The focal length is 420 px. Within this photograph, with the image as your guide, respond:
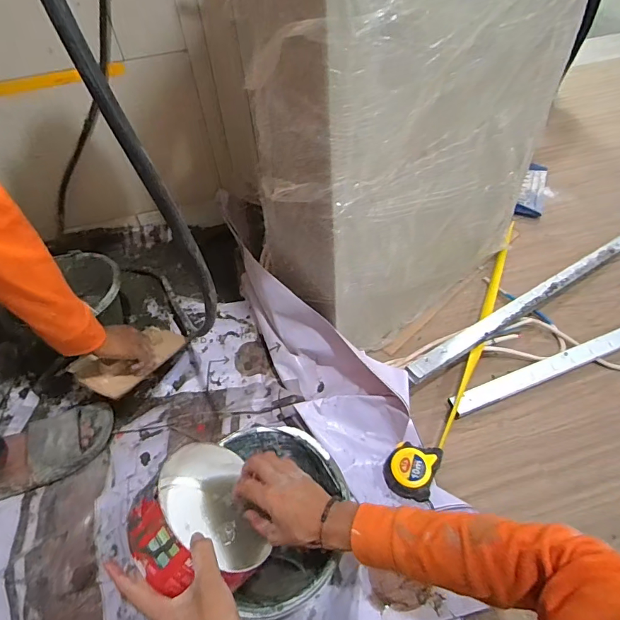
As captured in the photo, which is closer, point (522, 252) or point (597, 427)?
point (597, 427)

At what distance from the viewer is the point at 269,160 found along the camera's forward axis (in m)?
0.68

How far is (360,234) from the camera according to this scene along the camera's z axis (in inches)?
27.25

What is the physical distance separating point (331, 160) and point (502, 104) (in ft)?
1.26

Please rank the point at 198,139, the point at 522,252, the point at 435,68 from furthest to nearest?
the point at 522,252
the point at 198,139
the point at 435,68

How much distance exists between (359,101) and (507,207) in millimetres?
637

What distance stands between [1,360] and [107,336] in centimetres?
44.1

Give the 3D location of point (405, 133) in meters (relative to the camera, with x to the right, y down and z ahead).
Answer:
(0.140, -0.259, 0.616)

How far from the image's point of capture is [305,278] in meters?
0.82

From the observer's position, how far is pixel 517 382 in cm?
88.0

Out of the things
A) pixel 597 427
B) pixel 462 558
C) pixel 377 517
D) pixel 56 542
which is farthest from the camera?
pixel 597 427

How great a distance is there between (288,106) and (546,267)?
994 millimetres

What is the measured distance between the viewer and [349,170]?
593 mm

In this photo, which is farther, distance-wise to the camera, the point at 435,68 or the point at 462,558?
the point at 435,68

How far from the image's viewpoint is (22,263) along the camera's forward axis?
56.5cm

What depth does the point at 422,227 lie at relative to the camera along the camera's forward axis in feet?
2.61

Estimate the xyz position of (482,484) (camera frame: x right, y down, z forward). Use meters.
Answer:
(0.309, 0.312, 0.753)

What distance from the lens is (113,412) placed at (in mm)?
887

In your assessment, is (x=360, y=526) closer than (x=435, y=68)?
Yes

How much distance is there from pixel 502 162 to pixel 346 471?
0.69 meters

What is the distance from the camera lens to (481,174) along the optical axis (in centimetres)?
83.5

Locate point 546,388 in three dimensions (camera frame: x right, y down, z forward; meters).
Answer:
(0.489, 0.162, 0.871)

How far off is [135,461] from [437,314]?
2.492 feet
